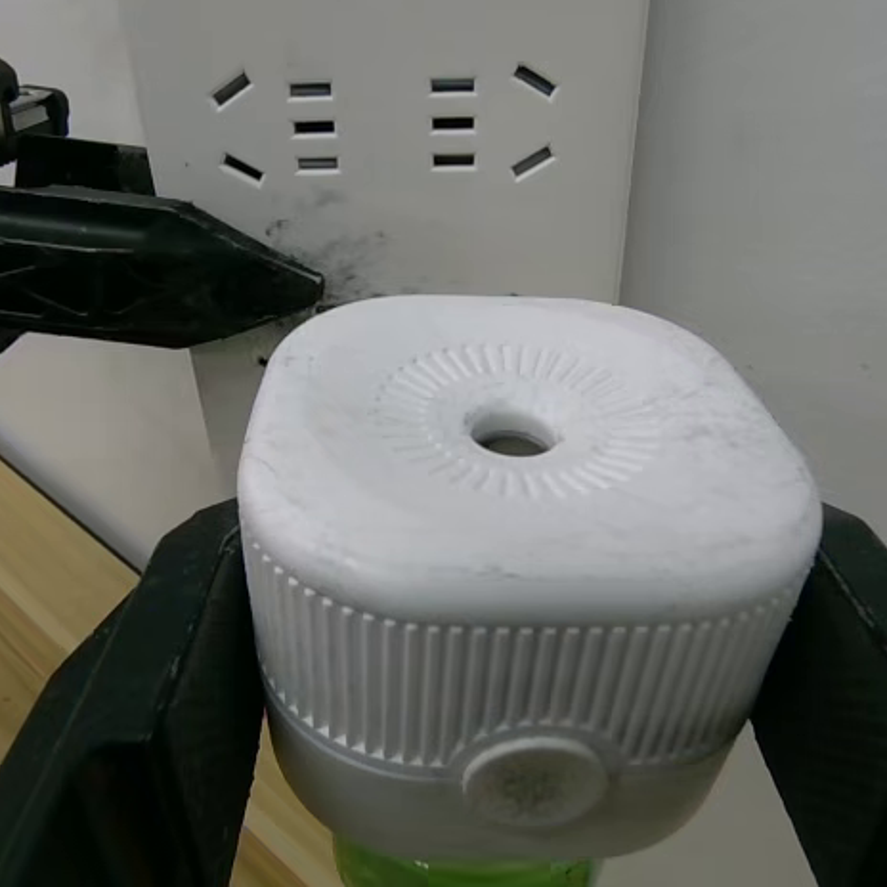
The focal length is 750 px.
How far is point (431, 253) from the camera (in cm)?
14.2
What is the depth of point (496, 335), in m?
0.095
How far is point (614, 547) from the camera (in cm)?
6.2
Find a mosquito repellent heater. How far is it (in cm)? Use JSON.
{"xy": [513, 543], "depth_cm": 6.2}
